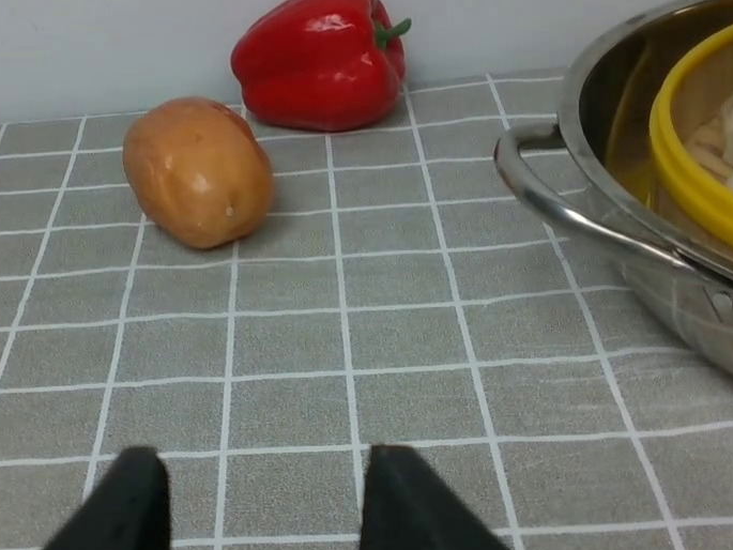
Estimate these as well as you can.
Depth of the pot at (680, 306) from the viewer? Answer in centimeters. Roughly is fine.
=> Approximately 34 centimeters.
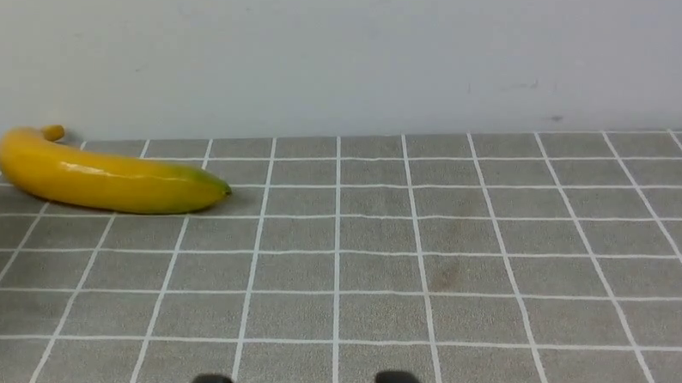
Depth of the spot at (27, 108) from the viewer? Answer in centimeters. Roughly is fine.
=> Approximately 58 centimeters.
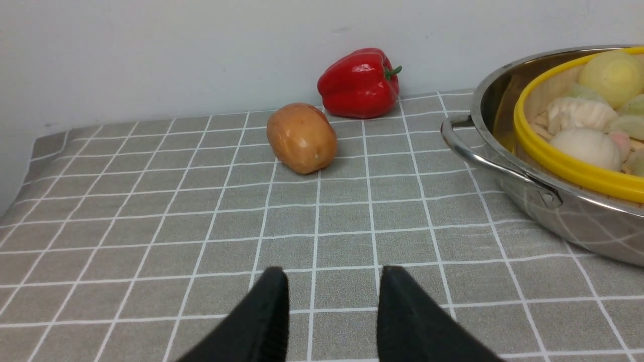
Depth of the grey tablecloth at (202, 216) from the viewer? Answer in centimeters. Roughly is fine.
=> Approximately 40 centimeters.
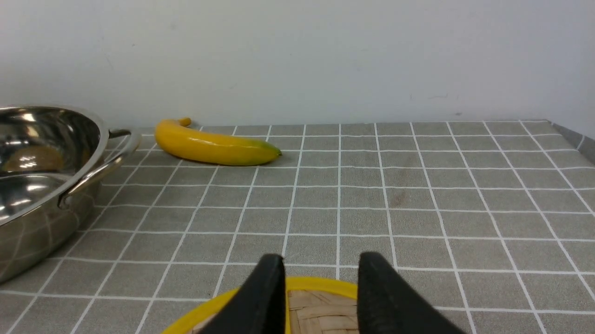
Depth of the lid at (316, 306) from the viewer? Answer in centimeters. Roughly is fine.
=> Approximately 30 centimeters.
